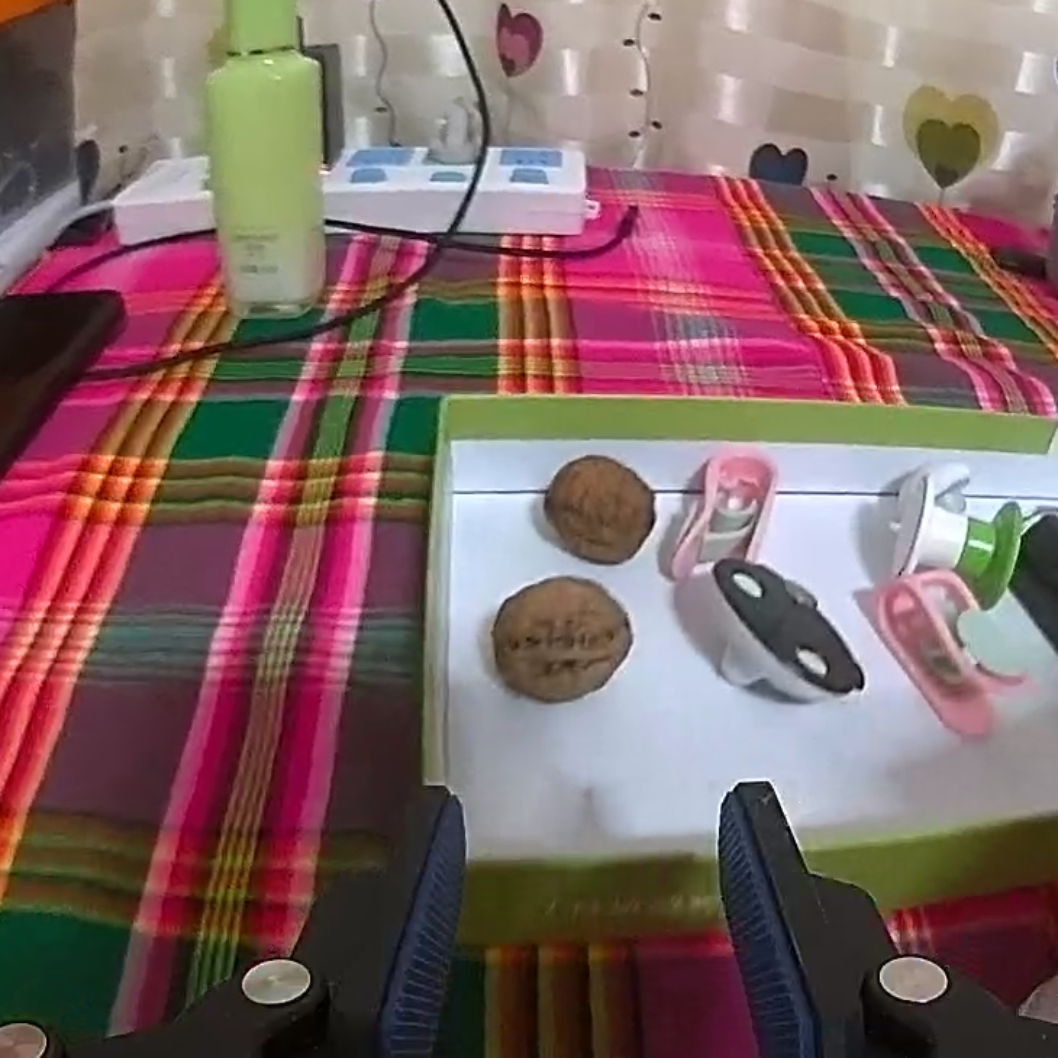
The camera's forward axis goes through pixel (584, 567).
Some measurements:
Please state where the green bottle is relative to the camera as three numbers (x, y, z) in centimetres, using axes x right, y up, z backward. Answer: [-12.2, 18.2, -28.4]
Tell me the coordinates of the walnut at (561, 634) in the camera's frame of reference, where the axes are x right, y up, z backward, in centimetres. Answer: [-0.6, -1.1, -19.6]
